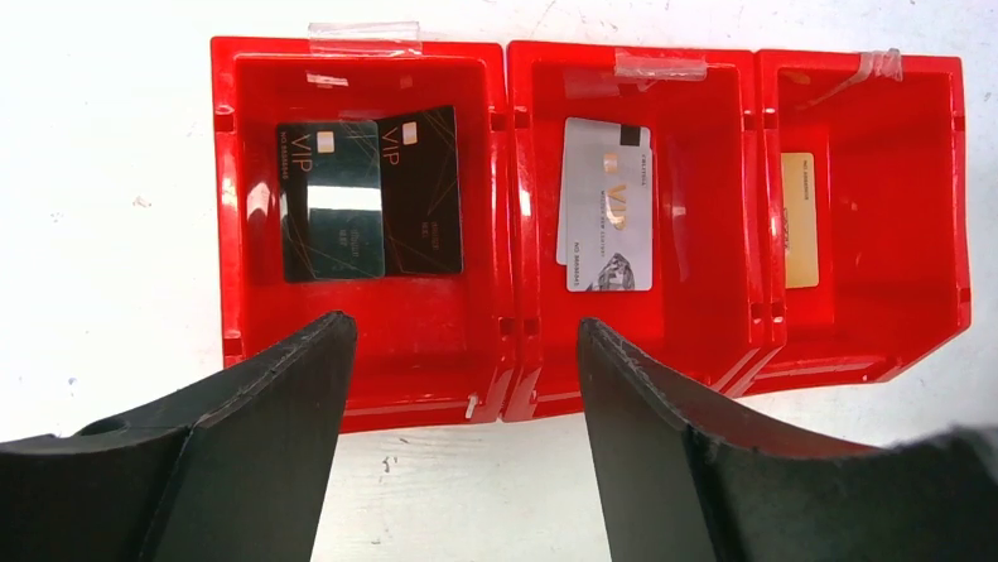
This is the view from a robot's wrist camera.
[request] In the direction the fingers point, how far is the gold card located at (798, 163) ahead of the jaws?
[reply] approximately 7.5 inches
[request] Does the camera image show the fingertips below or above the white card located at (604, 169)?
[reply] below
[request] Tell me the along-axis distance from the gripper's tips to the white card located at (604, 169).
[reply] approximately 6.7 inches
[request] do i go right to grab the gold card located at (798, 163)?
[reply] yes
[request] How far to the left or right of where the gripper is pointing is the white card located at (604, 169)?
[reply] 3.0 inches to the right
